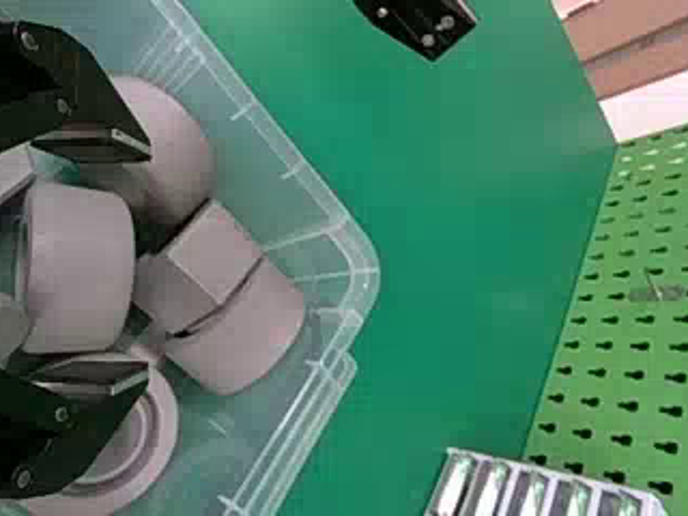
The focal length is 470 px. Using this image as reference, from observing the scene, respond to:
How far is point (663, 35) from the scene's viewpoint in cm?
164.9

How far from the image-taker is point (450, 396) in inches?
22.83

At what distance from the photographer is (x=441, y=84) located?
2.119 ft

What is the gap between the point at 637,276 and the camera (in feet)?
2.483

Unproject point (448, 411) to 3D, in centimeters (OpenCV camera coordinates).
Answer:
(12.9, 19.1, 57.2)

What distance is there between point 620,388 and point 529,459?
0.528ft

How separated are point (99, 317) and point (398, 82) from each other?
46.7 cm

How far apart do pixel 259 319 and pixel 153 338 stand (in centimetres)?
9.7

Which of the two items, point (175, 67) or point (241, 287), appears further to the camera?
point (241, 287)

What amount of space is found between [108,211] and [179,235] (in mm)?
51

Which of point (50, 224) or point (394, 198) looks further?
point (394, 198)

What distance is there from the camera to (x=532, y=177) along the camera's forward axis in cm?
77.4

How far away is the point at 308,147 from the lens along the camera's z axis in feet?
1.618

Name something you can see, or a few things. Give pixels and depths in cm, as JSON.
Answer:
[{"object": "flanged nut", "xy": [241, 323], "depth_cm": 30.8}]

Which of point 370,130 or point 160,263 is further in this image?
point 370,130

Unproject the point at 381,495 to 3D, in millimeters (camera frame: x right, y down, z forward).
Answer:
(40, 254, 490)

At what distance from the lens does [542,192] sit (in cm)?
79.3

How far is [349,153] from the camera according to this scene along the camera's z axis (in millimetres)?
525
